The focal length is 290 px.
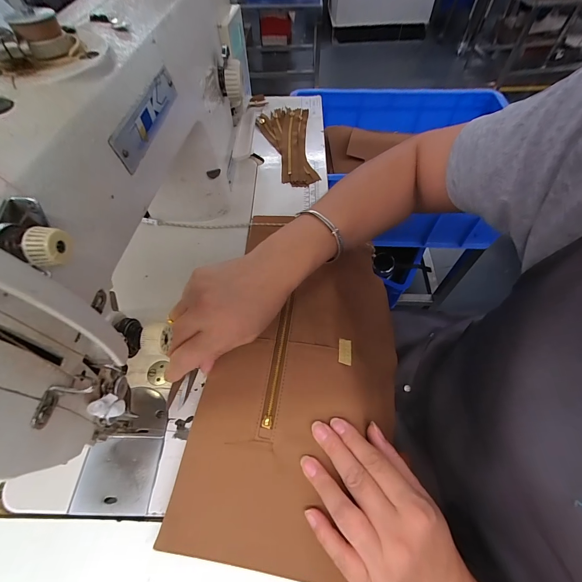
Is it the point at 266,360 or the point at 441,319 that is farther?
the point at 441,319

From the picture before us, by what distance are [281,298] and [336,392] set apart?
0.106 m

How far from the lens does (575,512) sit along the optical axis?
0.578 feet

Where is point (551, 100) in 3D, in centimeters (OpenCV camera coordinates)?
(19.6, -14.4, 22.2)

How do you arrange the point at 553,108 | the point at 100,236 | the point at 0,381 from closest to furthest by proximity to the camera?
1. the point at 0,381
2. the point at 100,236
3. the point at 553,108

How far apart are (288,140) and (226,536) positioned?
52.0 cm

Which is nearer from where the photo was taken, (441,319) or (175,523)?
(175,523)

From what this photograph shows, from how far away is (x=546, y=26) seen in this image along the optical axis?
6.142 feet

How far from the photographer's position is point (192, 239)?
396mm

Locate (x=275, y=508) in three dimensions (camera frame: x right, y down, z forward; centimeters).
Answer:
(-1.3, 17.4, 23.5)

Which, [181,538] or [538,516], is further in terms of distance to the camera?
[181,538]

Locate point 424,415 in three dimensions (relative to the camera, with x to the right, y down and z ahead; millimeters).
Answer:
(176, 165, 388)

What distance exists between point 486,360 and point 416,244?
1.604ft

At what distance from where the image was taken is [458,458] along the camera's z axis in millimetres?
285

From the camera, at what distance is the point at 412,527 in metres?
0.206

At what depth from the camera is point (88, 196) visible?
0.518 feet

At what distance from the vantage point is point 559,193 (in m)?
0.222

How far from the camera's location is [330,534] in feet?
0.721

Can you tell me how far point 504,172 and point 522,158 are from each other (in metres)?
0.016

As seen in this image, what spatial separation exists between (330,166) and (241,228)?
372mm

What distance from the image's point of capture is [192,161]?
13.23 inches

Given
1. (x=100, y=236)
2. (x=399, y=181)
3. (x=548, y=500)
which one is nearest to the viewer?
(x=100, y=236)

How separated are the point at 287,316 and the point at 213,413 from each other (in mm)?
119
